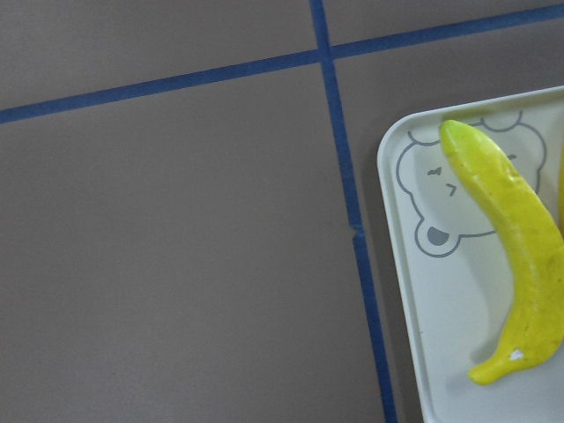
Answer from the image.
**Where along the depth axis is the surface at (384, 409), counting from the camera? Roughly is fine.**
13 inches, roughly.

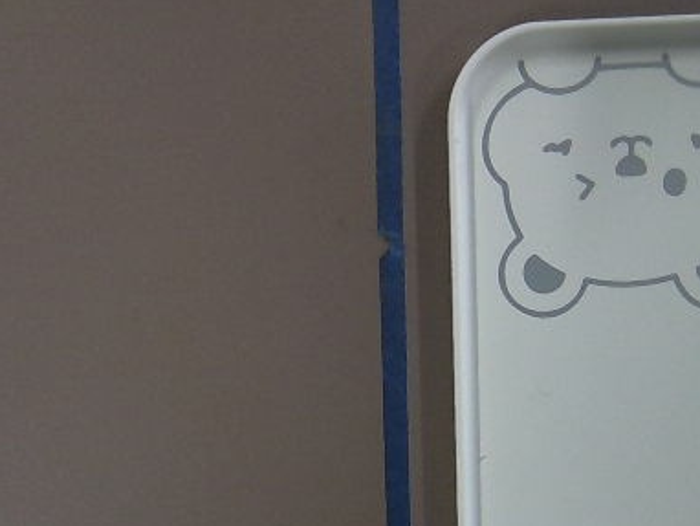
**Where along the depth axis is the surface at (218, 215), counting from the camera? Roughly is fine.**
13 inches, roughly.

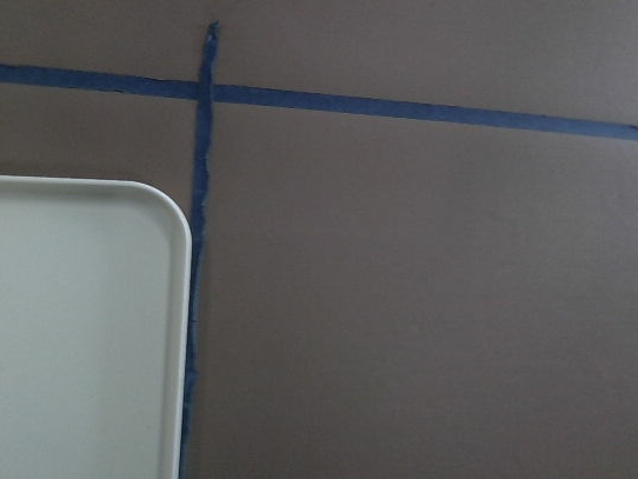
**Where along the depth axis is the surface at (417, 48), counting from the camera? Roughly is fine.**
13 inches, roughly.

